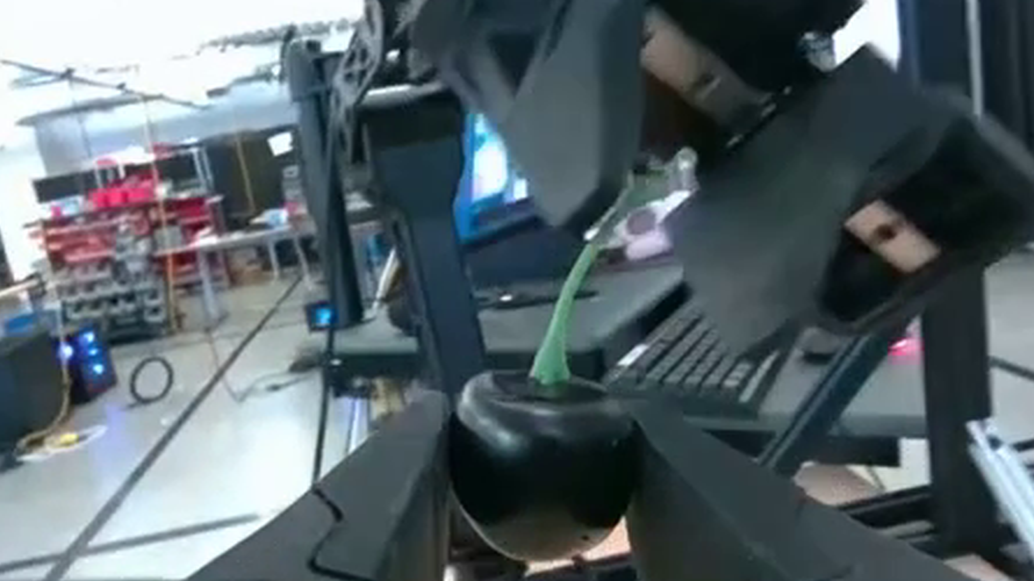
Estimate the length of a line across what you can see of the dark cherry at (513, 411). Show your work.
Actual size ≈ 1.9 cm
Edges: (452, 424), (604, 393)
Size in the image = sqrt((604 - 452)^2 + (424 - 393)^2) = 155 px
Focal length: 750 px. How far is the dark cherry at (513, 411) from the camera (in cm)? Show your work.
Depth = focal length * actual size / size in the image = 750 * 1.9 / 155 = 9.2 cm
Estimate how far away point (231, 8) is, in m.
4.548
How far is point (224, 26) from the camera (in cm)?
458.1
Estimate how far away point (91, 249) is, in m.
4.748
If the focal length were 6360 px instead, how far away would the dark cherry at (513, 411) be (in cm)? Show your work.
Depth = focal length * actual size / size in the image = 6360 * 1.9 / 155 = 78.0 cm
